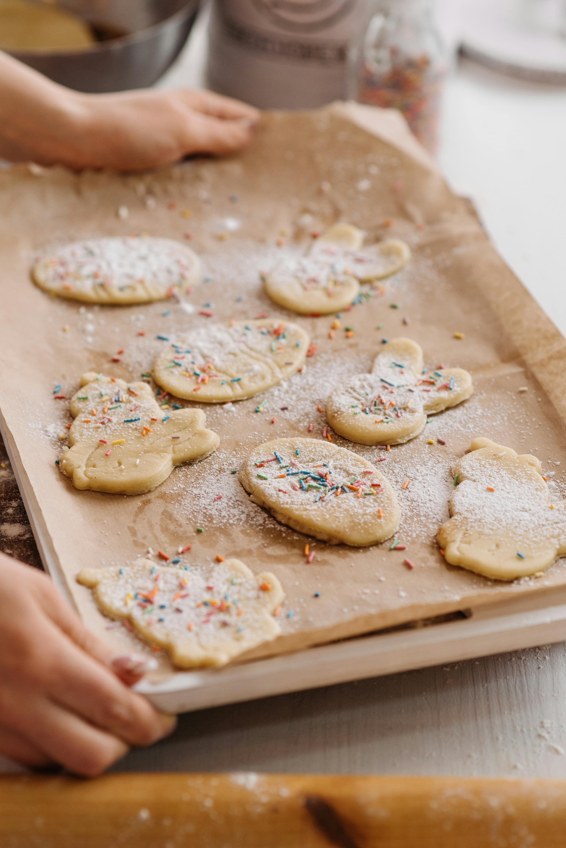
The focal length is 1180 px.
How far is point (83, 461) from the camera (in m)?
0.519
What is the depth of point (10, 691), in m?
0.424
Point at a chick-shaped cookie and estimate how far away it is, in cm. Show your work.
Location: (190, 607)
Edge pixels: (78, 582), (277, 622)
Size in the image = √((277 − 78)² + (622 − 582)²) = 203 px
True size ≈ 8.0 cm
Depth = focal length × true size / size in the image = 1180 × 8.0 / 203 = 46.5 cm
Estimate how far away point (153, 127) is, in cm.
68.5
